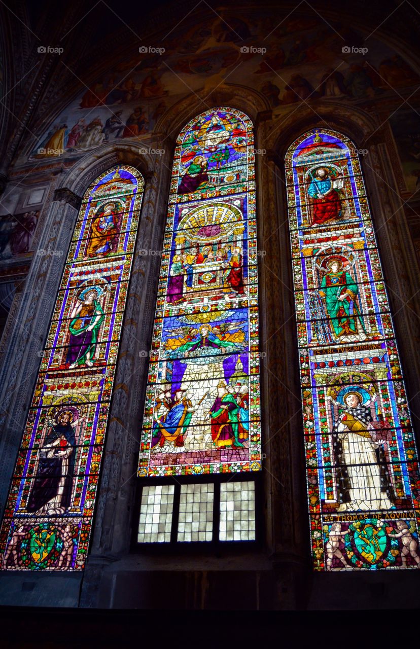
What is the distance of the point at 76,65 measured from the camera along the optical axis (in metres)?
15.8

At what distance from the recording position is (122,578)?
8023 mm

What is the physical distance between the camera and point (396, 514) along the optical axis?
7676 mm

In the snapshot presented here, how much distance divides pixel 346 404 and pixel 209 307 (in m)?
2.93

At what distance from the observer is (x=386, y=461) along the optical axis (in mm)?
8125

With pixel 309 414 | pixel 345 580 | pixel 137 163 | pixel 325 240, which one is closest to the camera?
pixel 345 580

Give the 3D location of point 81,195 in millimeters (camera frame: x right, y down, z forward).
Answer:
(-2821, -2832, 13562)

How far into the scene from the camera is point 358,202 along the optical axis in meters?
11.3

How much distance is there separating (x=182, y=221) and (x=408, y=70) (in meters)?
5.75

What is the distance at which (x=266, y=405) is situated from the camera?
29.3 ft

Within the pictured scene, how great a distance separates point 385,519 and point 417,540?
0.43 metres

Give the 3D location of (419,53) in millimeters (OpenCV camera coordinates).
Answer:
(4376, -5657, 12898)

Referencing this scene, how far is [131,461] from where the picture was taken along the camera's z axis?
29.6 feet

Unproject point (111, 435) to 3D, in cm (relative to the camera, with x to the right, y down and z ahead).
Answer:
(-147, 166, 920)

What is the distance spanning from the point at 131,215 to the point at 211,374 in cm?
464

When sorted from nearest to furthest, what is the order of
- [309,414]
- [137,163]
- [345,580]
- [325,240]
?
[345,580] < [309,414] < [325,240] < [137,163]

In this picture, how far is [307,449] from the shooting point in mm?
8539

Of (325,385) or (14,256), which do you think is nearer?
(325,385)

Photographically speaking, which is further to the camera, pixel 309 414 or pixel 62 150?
pixel 62 150

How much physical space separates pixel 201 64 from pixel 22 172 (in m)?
5.01

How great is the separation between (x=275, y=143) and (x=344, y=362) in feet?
17.9

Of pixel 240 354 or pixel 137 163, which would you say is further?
pixel 137 163

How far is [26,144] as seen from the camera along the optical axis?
14.9m
